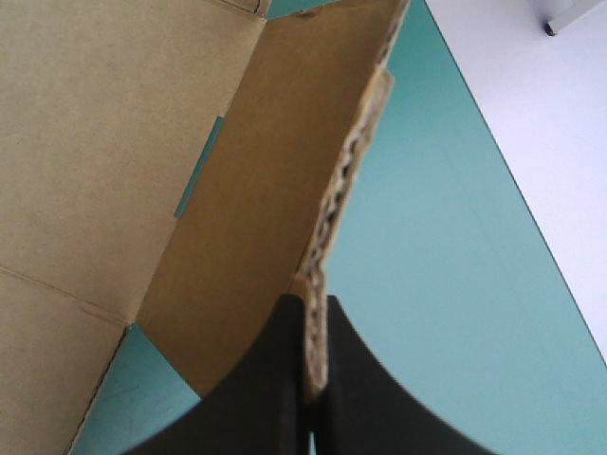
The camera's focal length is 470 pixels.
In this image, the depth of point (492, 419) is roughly 354 millimeters.
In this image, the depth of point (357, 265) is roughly 341 millimeters.
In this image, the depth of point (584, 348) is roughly 391 millimeters.
